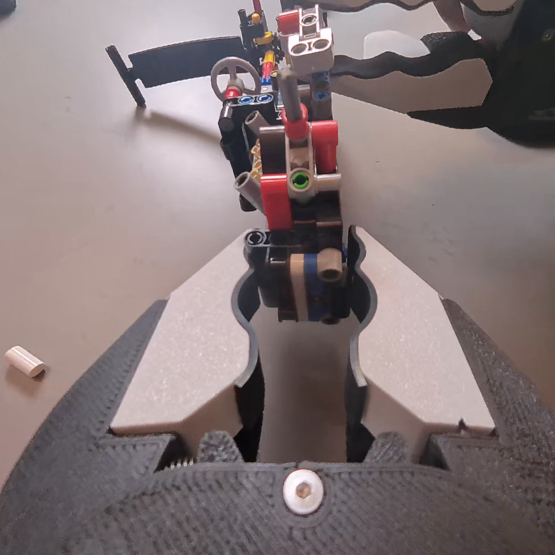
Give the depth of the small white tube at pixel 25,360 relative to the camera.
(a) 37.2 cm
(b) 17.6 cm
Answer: b
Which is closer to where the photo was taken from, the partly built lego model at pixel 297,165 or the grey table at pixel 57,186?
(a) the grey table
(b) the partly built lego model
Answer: b
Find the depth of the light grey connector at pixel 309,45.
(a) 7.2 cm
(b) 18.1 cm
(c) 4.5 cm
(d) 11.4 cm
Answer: d
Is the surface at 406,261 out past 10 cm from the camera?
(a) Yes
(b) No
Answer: a
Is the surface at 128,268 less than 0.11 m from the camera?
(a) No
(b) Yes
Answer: a
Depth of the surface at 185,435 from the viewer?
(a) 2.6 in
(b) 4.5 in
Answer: a
